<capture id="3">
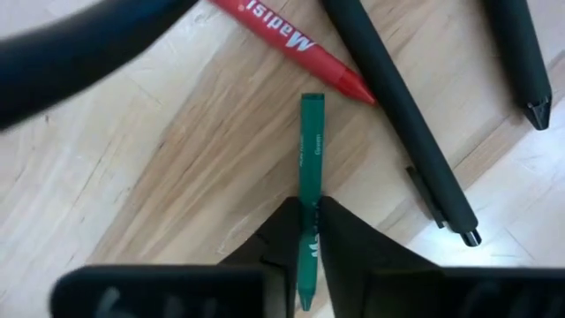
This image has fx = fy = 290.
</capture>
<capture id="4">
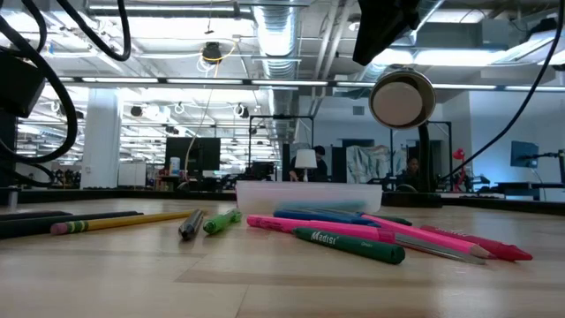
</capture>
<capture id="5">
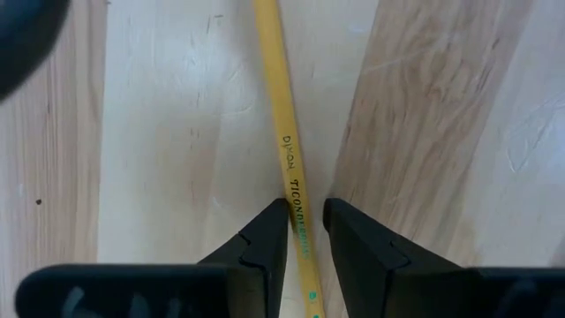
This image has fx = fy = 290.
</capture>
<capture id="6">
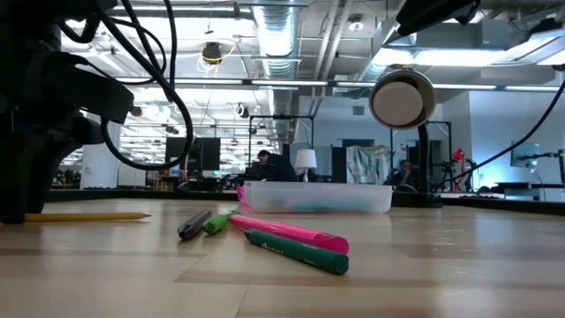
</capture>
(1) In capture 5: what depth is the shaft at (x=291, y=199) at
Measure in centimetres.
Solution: 9.7
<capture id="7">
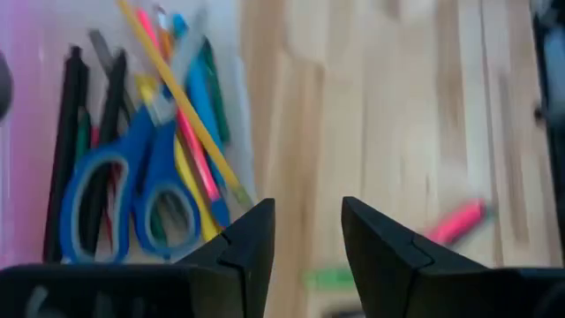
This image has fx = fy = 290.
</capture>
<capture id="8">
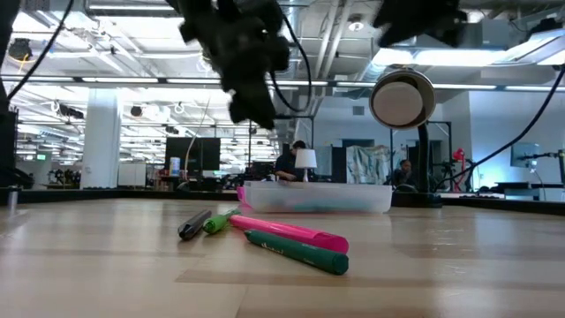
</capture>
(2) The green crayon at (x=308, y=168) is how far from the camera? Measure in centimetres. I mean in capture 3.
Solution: 9.6
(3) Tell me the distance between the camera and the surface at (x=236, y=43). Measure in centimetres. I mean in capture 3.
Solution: 8.9
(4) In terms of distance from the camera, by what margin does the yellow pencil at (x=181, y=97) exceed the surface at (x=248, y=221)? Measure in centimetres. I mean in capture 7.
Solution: 10.9
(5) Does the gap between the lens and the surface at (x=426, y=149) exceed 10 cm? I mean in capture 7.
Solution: yes
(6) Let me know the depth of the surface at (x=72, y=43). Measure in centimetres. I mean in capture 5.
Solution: 8.9
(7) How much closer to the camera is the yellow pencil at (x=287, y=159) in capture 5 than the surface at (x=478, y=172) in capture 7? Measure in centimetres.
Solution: 22.0
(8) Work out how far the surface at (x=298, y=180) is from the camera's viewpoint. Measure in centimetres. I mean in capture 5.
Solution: 9.3
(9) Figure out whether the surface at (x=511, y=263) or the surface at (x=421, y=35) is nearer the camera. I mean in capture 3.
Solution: surface at (x=421, y=35)
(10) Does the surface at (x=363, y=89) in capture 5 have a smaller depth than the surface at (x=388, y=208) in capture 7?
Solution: yes
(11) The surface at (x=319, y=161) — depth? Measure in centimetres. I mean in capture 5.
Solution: 9.4
